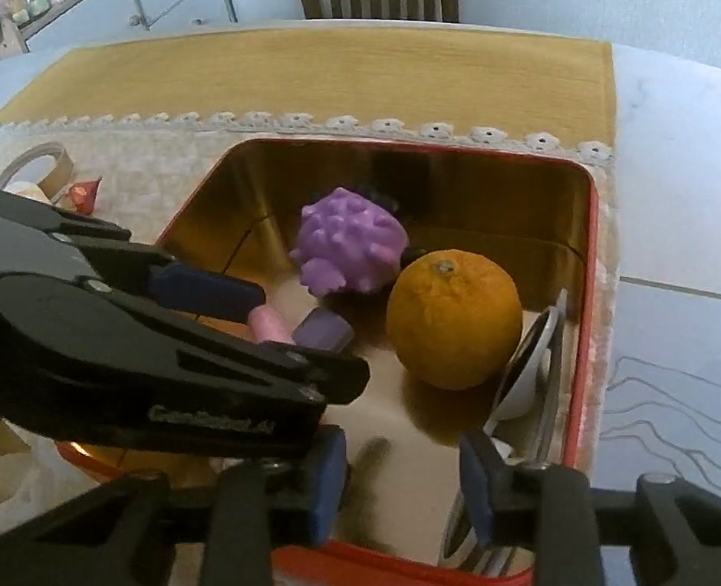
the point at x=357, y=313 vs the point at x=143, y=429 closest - The point at x=143, y=429.
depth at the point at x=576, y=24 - 1032 millimetres.
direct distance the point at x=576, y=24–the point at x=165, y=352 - 1180 millimetres.
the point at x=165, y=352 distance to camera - 121 millimetres.
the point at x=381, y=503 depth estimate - 211 millimetres.
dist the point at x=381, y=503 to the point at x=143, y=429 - 124 millimetres.
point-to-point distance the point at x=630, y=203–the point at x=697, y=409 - 135 millimetres.
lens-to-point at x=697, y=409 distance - 214 millimetres.
